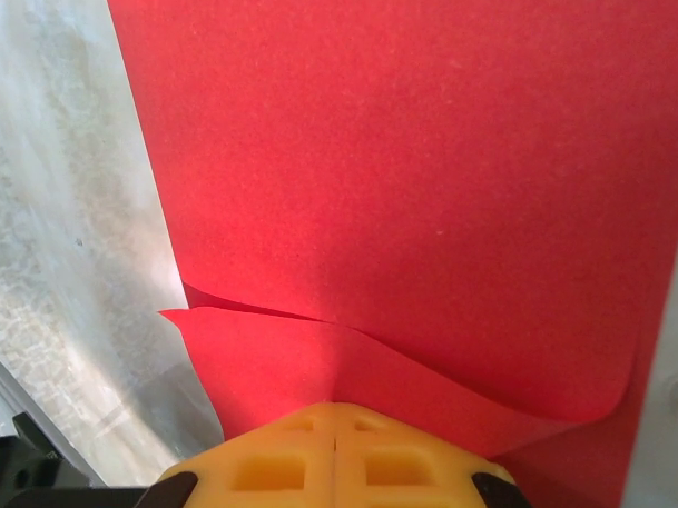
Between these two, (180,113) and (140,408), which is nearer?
(180,113)

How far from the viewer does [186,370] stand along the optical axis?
0.134 metres

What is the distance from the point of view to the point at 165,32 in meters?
0.086

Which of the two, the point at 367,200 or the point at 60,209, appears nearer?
the point at 367,200

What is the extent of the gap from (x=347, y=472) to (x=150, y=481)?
0.585 feet

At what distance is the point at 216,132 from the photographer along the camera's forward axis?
3.42 inches

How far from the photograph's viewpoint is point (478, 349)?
65mm

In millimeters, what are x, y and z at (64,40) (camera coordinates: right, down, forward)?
(-75, -58, 118)

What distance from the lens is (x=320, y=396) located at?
92 millimetres

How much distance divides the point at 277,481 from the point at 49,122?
0.450 ft

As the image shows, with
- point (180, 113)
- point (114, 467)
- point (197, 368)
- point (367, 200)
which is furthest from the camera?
point (114, 467)

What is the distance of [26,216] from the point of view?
191mm

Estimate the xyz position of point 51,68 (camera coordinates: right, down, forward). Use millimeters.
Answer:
(-85, -55, 128)

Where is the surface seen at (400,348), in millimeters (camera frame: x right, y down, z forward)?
(10, 16, 74)

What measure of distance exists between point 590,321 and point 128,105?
4.25 inches

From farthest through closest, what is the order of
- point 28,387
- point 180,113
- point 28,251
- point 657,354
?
point 28,387
point 28,251
point 180,113
point 657,354

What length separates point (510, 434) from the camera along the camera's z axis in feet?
0.216

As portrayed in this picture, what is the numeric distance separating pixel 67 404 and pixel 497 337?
28.0 cm

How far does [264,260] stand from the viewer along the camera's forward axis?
0.297 ft

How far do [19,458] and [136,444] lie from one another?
0.216ft

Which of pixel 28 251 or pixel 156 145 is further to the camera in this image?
pixel 28 251

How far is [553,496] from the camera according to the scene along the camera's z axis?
0.212 feet

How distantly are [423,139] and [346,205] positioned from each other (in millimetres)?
18
